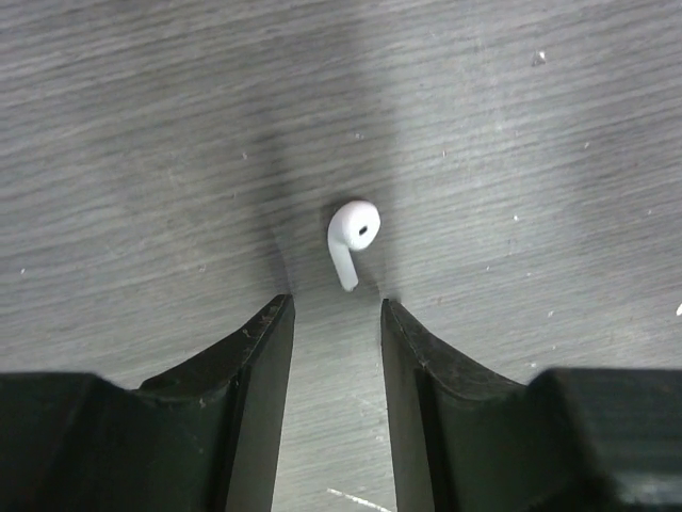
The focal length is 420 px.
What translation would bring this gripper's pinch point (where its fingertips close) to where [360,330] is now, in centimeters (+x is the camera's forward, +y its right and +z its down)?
(1.5, 1.0, 1.1)

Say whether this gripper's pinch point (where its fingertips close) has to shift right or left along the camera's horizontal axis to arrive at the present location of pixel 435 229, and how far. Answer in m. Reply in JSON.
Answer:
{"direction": "right", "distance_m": 0.036}

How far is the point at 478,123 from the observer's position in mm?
133

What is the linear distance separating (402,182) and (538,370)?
0.111 m

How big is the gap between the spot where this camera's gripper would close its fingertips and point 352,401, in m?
0.055

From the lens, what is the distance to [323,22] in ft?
0.380

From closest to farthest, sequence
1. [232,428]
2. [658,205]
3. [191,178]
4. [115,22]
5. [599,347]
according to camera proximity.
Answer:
[232,428], [115,22], [191,178], [658,205], [599,347]

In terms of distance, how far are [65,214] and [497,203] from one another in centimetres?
14.3

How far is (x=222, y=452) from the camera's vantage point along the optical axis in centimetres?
6.3

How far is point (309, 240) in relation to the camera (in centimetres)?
14.5

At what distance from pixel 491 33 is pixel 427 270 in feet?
0.259

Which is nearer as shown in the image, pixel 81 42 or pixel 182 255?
pixel 81 42

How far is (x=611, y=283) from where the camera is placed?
16.8cm

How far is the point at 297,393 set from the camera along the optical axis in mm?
175

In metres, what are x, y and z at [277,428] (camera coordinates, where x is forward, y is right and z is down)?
(0.119, -0.018, 0.048)

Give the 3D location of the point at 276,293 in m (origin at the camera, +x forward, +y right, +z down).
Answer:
(0.153, -0.024, 0.013)

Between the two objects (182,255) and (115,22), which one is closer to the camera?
(115,22)

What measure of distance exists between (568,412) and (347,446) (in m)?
0.175

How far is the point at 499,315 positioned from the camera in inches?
6.64

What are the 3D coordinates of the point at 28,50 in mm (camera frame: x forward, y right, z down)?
(111, -84, -55)

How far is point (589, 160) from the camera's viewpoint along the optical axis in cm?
14.3

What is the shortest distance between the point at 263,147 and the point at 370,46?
0.141ft

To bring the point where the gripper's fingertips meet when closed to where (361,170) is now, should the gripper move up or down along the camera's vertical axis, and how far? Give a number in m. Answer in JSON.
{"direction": "up", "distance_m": 0.045}

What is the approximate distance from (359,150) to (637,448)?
0.114 m

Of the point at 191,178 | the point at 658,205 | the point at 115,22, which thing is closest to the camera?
the point at 115,22

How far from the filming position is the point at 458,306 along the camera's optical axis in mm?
164

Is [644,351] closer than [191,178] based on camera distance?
No
